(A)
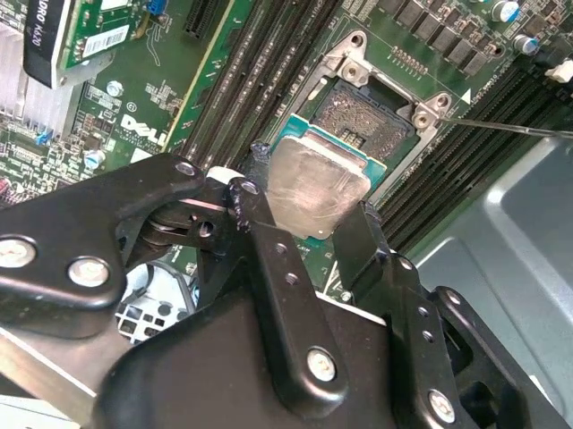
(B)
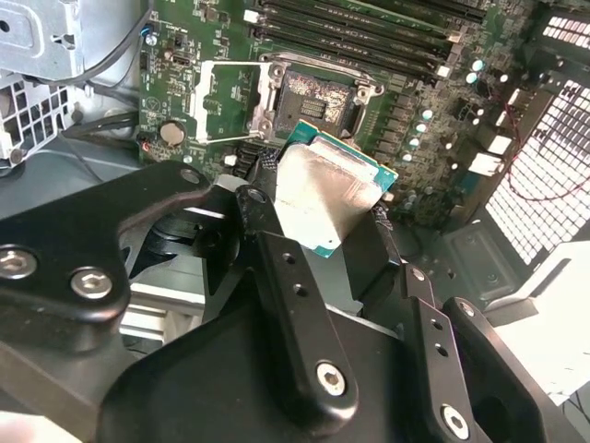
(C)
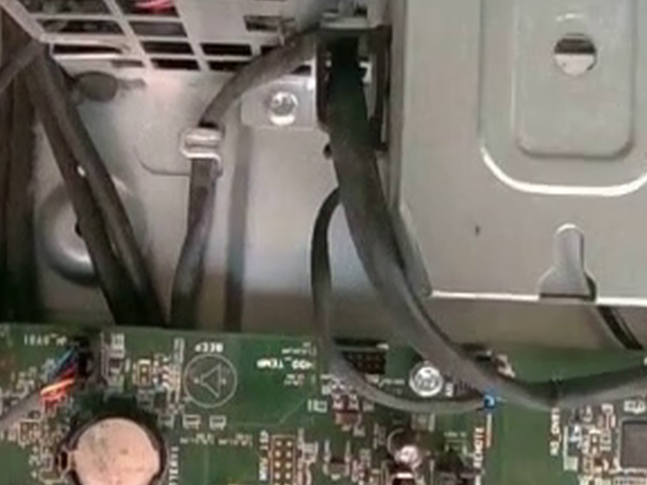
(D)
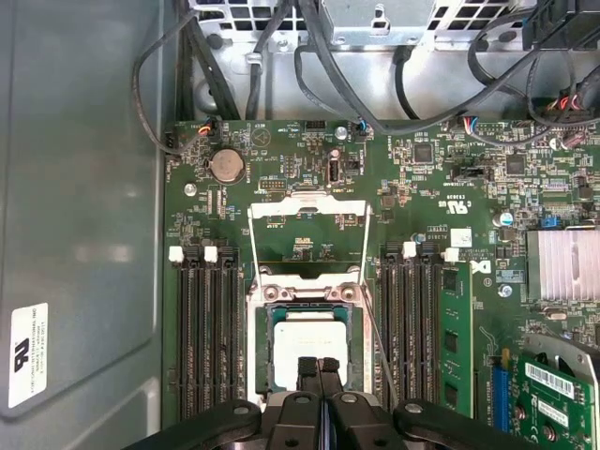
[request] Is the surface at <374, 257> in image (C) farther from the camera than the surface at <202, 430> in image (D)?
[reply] yes
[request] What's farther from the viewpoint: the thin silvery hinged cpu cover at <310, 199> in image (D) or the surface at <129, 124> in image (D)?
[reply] the thin silvery hinged cpu cover at <310, 199> in image (D)
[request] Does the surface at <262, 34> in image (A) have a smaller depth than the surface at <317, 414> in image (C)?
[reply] yes
